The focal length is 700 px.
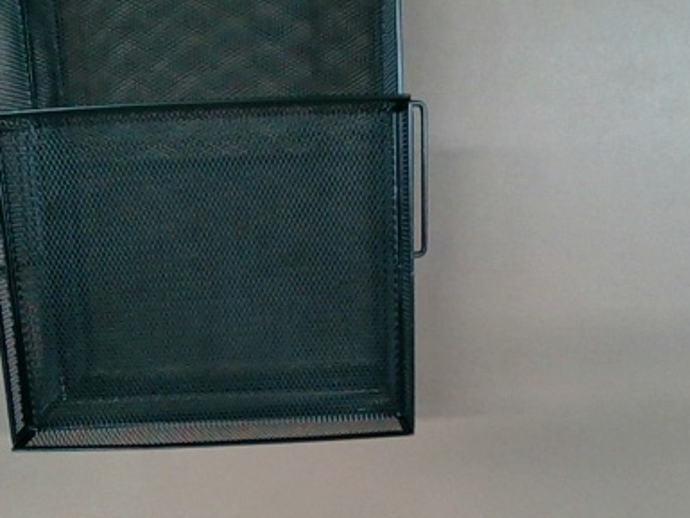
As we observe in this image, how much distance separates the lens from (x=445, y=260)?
56.1 centimetres

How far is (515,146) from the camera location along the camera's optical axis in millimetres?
557

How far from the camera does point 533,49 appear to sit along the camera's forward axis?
1.805 ft

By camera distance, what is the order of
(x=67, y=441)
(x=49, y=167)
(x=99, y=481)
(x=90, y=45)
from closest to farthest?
(x=67, y=441)
(x=49, y=167)
(x=90, y=45)
(x=99, y=481)

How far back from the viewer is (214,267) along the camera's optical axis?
505 mm

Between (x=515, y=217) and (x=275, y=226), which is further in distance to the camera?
(x=515, y=217)

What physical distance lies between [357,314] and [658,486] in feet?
1.020

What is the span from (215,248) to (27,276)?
0.132 m

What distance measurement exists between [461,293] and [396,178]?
6.59 inches

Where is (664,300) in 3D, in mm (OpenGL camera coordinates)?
(257, -35, -579)

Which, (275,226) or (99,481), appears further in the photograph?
(99,481)

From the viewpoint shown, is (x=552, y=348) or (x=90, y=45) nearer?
(x=90, y=45)

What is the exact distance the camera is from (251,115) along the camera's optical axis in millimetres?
405

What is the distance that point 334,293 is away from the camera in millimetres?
512

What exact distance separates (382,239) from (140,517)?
1.040 ft

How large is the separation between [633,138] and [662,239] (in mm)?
83

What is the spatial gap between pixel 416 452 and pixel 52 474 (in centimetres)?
30.7

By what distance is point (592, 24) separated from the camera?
552 mm

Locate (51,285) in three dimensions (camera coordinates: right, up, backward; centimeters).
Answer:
(-20.3, -1.8, -46.3)

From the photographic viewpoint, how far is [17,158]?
0.405 meters

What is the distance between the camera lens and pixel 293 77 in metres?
0.536

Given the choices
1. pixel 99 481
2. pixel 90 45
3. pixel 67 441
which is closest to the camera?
pixel 67 441

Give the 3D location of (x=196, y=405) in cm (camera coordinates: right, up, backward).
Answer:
(-10.1, -10.0, -45.9)
